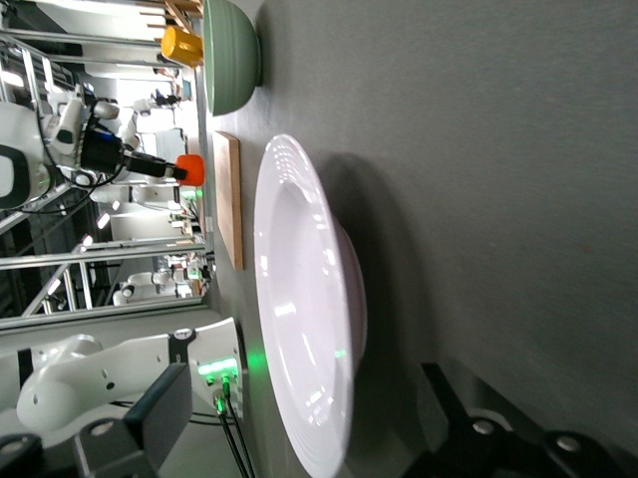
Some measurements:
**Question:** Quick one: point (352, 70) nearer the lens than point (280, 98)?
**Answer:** yes

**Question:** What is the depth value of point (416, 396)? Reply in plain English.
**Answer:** The distance between the lens and point (416, 396) is 7.2 in.

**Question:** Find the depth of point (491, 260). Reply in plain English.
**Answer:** Point (491, 260) sits 5.2 in from the camera.

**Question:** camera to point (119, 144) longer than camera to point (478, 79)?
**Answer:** yes

